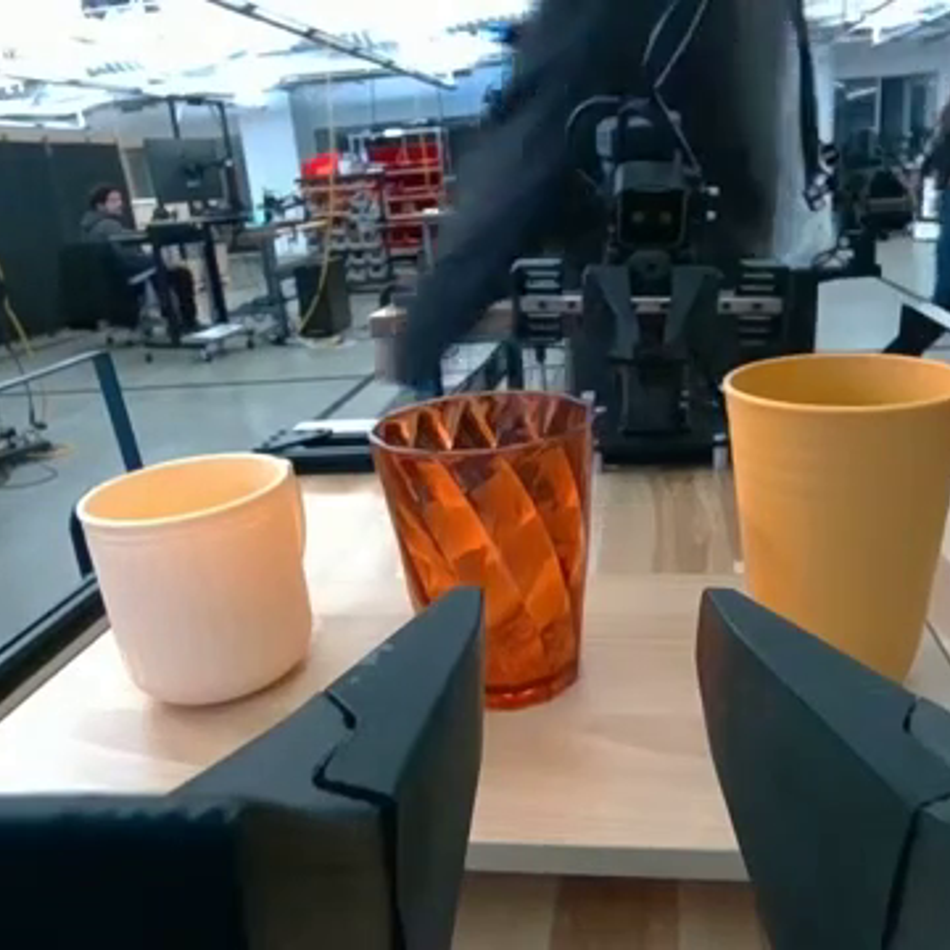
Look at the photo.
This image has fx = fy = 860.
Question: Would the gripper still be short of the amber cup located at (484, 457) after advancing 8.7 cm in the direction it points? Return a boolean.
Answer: True

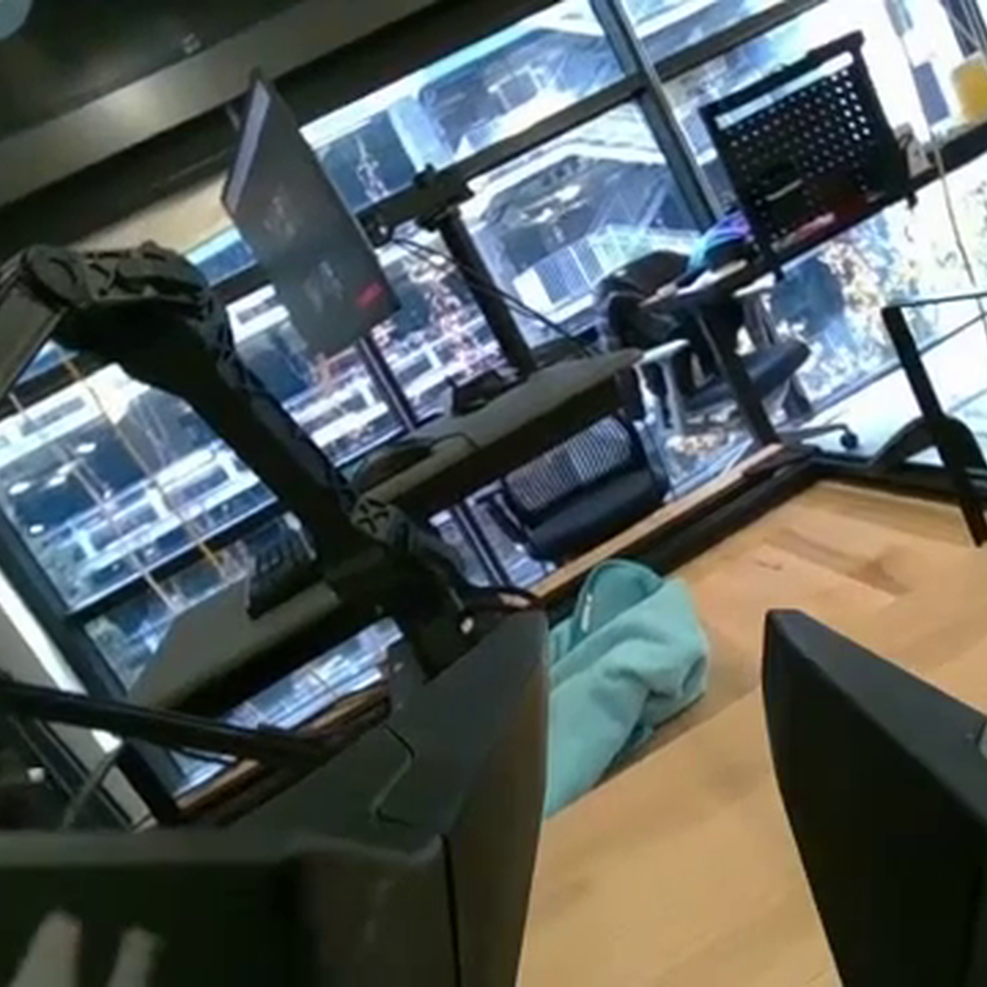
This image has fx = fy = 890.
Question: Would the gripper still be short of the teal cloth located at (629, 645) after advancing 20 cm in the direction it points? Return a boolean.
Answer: True

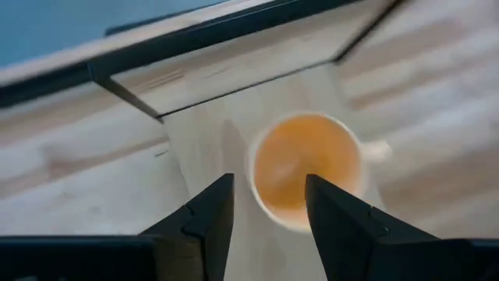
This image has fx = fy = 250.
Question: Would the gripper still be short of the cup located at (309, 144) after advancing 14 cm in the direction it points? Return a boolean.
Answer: False

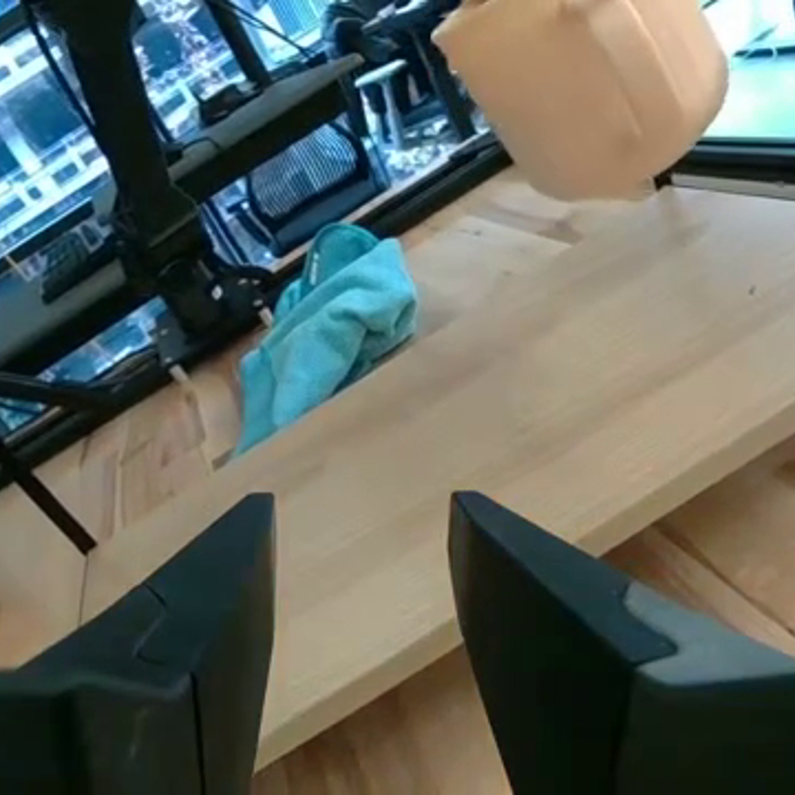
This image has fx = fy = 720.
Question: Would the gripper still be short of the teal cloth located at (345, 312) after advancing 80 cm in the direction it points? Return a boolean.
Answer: False

